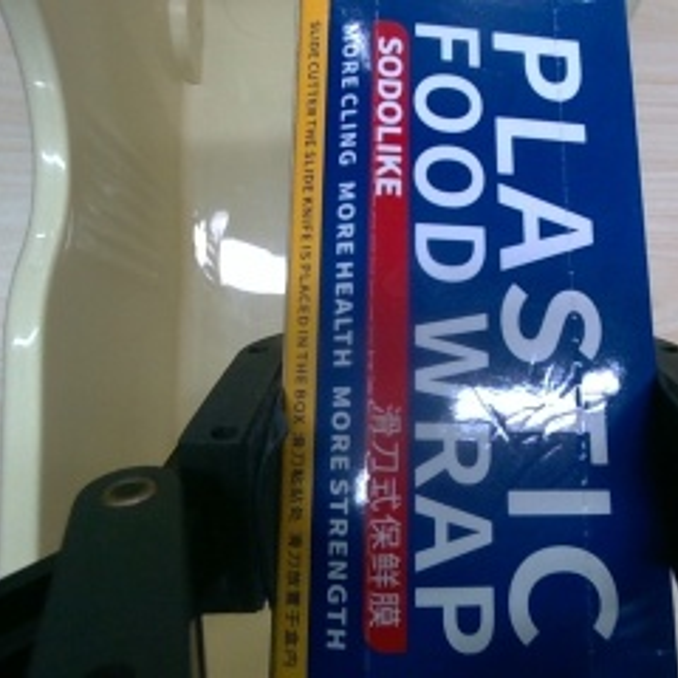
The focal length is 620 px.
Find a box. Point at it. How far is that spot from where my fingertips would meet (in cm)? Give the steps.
Where the fingertips would meet: at (448, 380), depth ≈ 11.4 cm
Box: at (473, 566), depth ≈ 8.4 cm
Forward = object depth − fingertip depth = 8.4 − 11.4 = -3.0 cm
Right of the fingertips ≈ 0.1 cm
Down from the fingertips ≈ 2.4 cm
Straight-line distance = √(forward² + right² + down²) = √((-3.0)² + 0.1² + 2.4²) = 3.8 cm
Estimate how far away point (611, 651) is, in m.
0.083
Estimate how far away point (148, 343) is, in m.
0.266
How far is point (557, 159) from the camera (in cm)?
10.3
